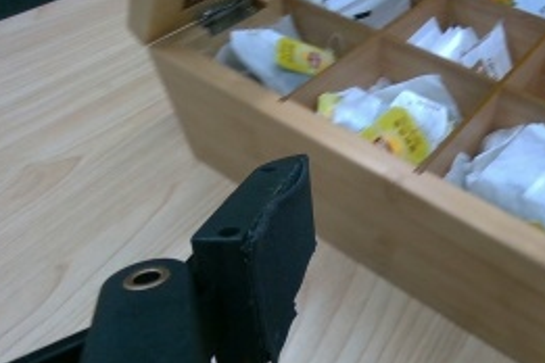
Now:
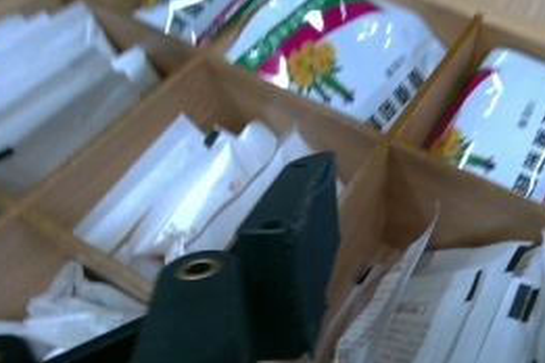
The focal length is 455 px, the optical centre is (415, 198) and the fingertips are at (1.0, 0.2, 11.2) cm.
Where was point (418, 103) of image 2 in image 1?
out of view
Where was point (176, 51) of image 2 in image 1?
out of view
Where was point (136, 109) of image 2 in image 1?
[412, 11]
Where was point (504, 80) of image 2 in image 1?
out of view
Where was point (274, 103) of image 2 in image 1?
[486, 11]
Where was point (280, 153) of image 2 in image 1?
[488, 40]
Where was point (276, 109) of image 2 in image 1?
[486, 15]
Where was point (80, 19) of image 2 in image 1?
out of view
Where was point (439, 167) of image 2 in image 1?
out of view
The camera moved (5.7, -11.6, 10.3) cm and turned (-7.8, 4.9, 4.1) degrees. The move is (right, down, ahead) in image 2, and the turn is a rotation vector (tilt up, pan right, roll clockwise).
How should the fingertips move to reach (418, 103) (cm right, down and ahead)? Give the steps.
In image 1: out of view, so can't triangulate
Depth by eye ≈ 14.5 cm
Right of the camera = (x − centre x) × depth ÷ focal length = (418 − 415) × 14.5 ÷ 455 = 0.1 cm
Down from the camera = (y − centre y) × depth ÷ focal length = (103 − 198) × 14.5 ÷ 455 = -3.0 cm
From the fingertips = (right, down, depth) − fingertips = (0.1, -3.0, 14.5) − (1.0, 0.2, 11.2) = (-0.9, -3.2, 3.3) cm
Would the fingertips close on that exact spot? no
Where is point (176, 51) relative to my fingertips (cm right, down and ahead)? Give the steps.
In image 1: out of view, so can't triangulate
Depth by eye ≈ 15.4 cm
Right of the camera ≈ -8.2 cm
Down from the camera ≈ -5.1 cm
From the fingertips = (right, down, depth) − fingertips = (-8.2, -5.1, 15.4) − (1.0, 0.2, 11.2) = (-9.2, -5.3, 4.2) cm
Would the fingertips close on that exact spot? no
